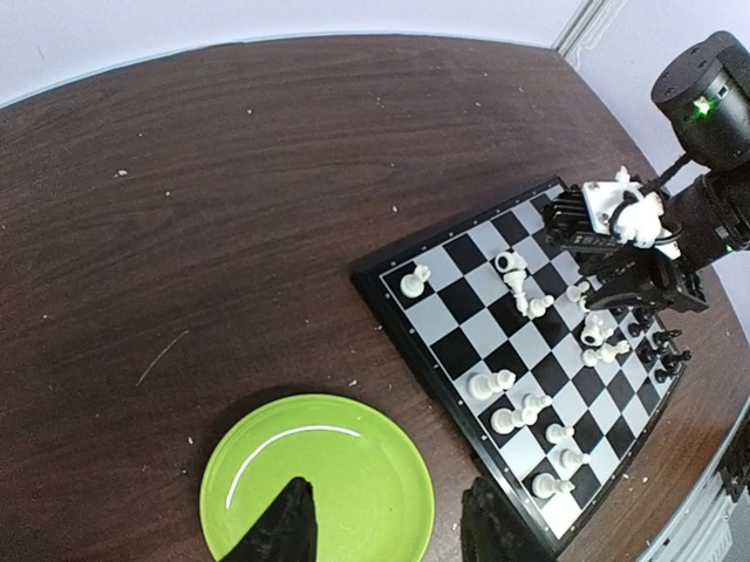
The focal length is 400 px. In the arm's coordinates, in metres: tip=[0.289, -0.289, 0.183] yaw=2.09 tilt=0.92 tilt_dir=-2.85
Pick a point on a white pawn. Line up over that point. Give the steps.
White pawn: at (413, 281)
Where the gripper would land: (318, 482)
Offset right in the picture ≈ 0.061 m
Offset up in the picture ≈ 0.147 m
Picture right, in the arm's axes = (cos(yaw), sin(yaw)) = (cos(2.09), sin(2.09)) = (-0.496, 0.868)
Picture up, in the arm's axes = (-sin(yaw), cos(yaw)) = (-0.868, -0.496)
Move = offset right × picture right + offset up × picture up = 0.061 × (-0.496, 0.868) + 0.147 × (-0.868, -0.496) = (-0.158, -0.020) m
Target = tip + move = (0.289, -0.289) + (-0.158, -0.020) = (0.131, -0.309) m
Distance to move = √((-0.158)² + (-0.020)²) = 0.159 m
Already lined up (within 0.02 m)? 0.159 ≥ 0.02, so no
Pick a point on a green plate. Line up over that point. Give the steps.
Green plate: at (366, 471)
Where the gripper would land: (318, 482)
Offset right in the picture ≈ 0.033 m
Offset up in the picture ≈ 0.009 m
Picture right, in the arm's axes = (cos(yaw), sin(yaw)) = (cos(2.09), sin(2.09)) = (-0.496, 0.868)
Picture up, in the arm's axes = (-sin(yaw), cos(yaw)) = (-0.868, -0.496)
Move = offset right × picture right + offset up × picture up = 0.033 × (-0.496, 0.868) + 0.009 × (-0.868, -0.496) = (-0.024, 0.024) m
Target = tip + move = (0.289, -0.289) + (-0.024, 0.024) = (0.265, -0.265) m
Distance to move = √((-0.024)² + 0.024²) = 0.034 m
Already lined up (within 0.02 m)? 0.034 ≥ 0.02, so no
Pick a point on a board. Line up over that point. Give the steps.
Board: at (462, 330)
Where the gripper would land: (318, 482)
Offset right in the picture ≈ 0.103 m
Offset up in the picture ≈ 0.113 m
Picture right, in the arm's axes = (cos(yaw), sin(yaw)) = (cos(2.09), sin(2.09)) = (-0.496, 0.868)
Picture up, in the arm's axes = (-sin(yaw), cos(yaw)) = (-0.868, -0.496)
Move = offset right × picture right + offset up × picture up = 0.103 × (-0.496, 0.868) + 0.113 × (-0.868, -0.496) = (-0.149, 0.033) m
Target = tip + move = (0.289, -0.289) + (-0.149, 0.033) = (0.140, -0.256) m
Distance to move = √((-0.149)² + 0.033²) = 0.153 m
Already lined up (within 0.02 m)? 0.153 ≥ 0.02, so no
